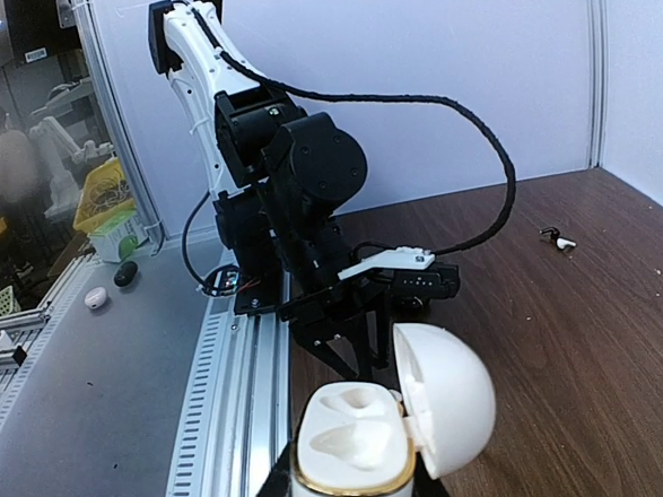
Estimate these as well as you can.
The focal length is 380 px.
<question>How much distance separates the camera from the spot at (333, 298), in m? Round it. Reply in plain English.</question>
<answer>0.29m from the camera.</answer>
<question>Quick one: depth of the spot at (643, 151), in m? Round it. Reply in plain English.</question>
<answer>I'd say 0.58m.</answer>
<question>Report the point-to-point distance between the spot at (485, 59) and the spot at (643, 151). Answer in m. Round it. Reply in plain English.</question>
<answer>Just about 0.38m.</answer>
